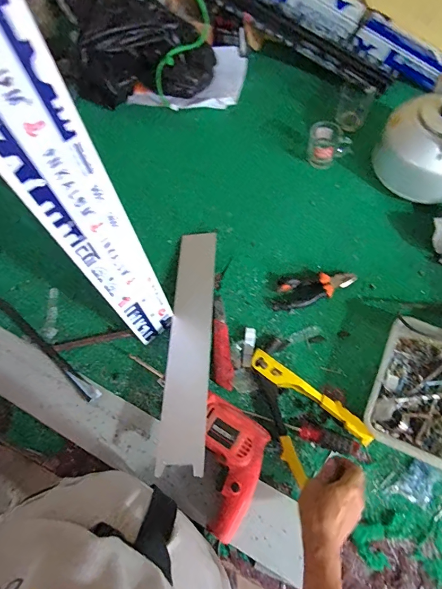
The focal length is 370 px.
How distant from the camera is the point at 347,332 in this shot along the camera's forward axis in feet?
2.320

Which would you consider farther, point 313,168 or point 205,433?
point 313,168

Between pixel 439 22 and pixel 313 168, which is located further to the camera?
pixel 439 22

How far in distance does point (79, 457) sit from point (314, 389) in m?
0.431

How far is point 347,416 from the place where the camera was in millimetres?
620

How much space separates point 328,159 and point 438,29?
0.571 metres

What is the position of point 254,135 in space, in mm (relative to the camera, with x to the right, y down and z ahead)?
(87, -408, 943)

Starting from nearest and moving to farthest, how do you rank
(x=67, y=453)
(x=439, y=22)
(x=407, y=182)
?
(x=67, y=453), (x=407, y=182), (x=439, y=22)

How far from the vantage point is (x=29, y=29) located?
0.258 m

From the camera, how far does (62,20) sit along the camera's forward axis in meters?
1.144

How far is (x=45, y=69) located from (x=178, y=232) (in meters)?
0.549

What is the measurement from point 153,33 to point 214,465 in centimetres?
98.1

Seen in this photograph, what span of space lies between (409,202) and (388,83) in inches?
14.34

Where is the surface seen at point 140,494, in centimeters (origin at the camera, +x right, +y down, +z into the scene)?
(-8.8, 22.0, 41.0)

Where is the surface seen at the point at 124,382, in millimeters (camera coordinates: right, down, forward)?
(-181, 166, 708)

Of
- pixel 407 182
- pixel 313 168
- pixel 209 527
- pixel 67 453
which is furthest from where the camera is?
pixel 313 168

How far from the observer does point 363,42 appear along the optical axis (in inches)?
35.89

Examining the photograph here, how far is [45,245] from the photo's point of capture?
2.737 feet

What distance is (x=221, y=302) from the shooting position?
74.2 cm

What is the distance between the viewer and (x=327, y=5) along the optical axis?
0.886 meters

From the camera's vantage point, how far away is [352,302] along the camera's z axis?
2.382 ft

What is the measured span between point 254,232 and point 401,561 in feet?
2.118

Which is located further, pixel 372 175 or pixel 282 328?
pixel 372 175
